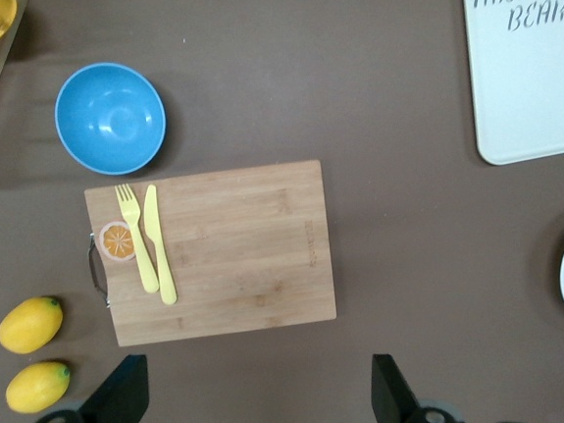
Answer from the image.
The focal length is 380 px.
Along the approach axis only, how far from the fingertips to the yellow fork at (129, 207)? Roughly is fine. About 37 centimetres.
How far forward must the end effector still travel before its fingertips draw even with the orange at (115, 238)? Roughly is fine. About 37 centimetres.
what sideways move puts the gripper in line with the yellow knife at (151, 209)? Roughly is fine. Left 18 centimetres.
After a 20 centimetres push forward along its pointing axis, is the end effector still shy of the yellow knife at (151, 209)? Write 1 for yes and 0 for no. 1
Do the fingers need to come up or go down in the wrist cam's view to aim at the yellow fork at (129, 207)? Up.
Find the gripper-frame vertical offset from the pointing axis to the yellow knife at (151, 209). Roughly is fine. Up 4 centimetres.
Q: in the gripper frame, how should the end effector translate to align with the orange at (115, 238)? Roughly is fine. Left 23 centimetres, up 0 centimetres.
